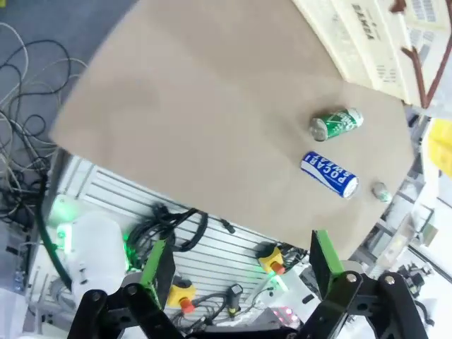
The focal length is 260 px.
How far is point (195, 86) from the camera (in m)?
0.368
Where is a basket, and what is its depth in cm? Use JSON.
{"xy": [388, 46], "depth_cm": 30.3}
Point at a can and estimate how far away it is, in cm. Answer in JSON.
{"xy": [337, 179], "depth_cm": 47.9}
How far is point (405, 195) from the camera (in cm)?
288.6
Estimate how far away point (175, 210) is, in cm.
62.5
